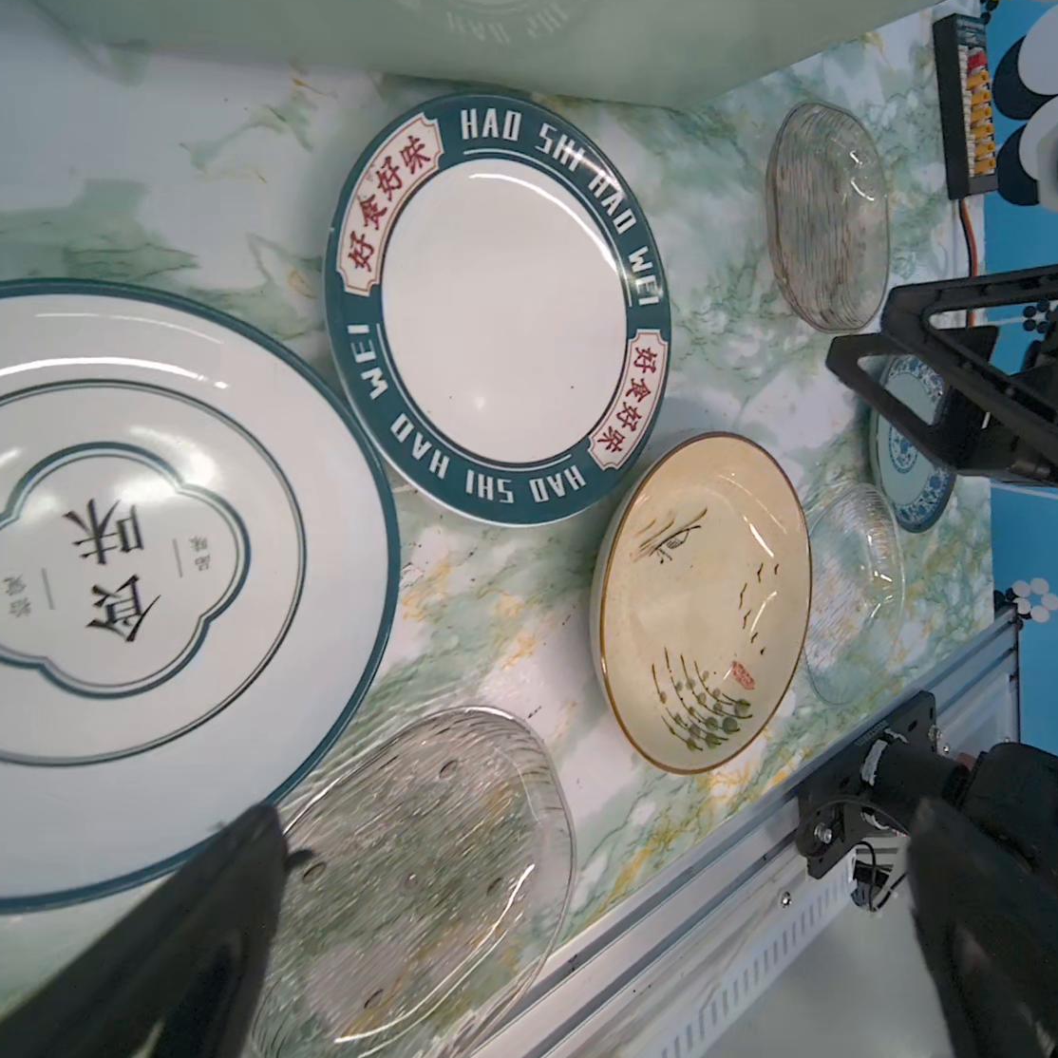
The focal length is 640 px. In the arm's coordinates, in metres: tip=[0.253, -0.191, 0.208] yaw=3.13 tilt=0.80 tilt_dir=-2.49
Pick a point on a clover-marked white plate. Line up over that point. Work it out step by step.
Clover-marked white plate: at (19, 560)
Where the gripper would land: (271, 610)
Error right in the image ≈ -0.071 m
Error up in the image ≈ 0.024 m
Image right, in the arm's axes = (cos(yaw), sin(yaw)) = (cos(3.13), sin(3.13)) = (-1.000, 0.012)
Image up, in the arm's axes = (-sin(yaw), cos(yaw)) = (-0.012, -1.000)
Move = error right * image right + error up * image up = -0.071 * (-1.000, 0.012) + 0.024 * (-0.012, -1.000) = (0.071, -0.025) m
Target = tip + move = (0.253, -0.191) + (0.071, -0.025) = (0.324, -0.216) m
Length of the move = sqrt(0.071^2 + (-0.025)^2) = 0.075 m
Lined up to begin with (within 0.02 m)? 0.075 >= 0.02, so no
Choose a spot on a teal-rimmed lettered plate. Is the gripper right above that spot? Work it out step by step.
Teal-rimmed lettered plate: at (494, 263)
Where the gripper would land: (271, 610)
Error right in the image ≈ 0.093 m
Error up in the image ≈ 0.139 m
Image right, in the arm's axes = (cos(yaw), sin(yaw)) = (cos(3.13), sin(3.13)) = (-1.000, 0.012)
Image up, in the arm's axes = (-sin(yaw), cos(yaw)) = (-0.012, -1.000)
Move = error right * image right + error up * image up = 0.093 * (-1.000, 0.012) + 0.139 * (-0.012, -1.000) = (-0.095, -0.138) m
Target = tip + move = (0.253, -0.191) + (-0.095, -0.138) = (0.158, -0.329) m
Length of the move = sqrt((-0.095)^2 + (-0.138)^2) = 0.168 m
Lined up (within 0.02 m)? 0.168 >= 0.02, so no
